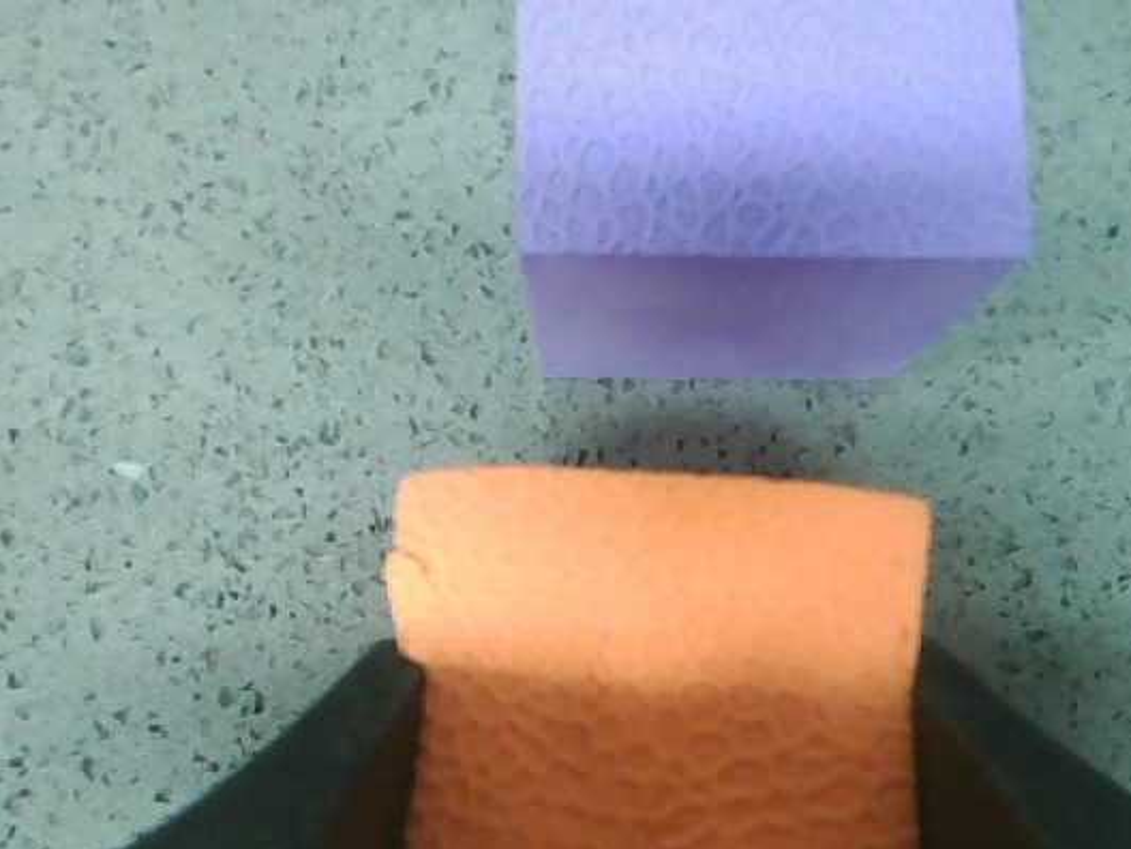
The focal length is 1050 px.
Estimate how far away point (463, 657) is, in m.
0.10
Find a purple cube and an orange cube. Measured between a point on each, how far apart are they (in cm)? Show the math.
Purple cube: at (772, 183), depth ≈ 12.3 cm
Orange cube: at (662, 708), depth ≈ 10.1 cm
Gap across the image ≈ 5.8 cm
Depth gap = 12.3 − 10.1 = 2.2 cm
Distance = √(gap across the image² + depth gap²) = √(5.8² + 2.2²) = 6.2 cm
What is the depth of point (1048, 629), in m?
0.18
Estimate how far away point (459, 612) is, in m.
0.11
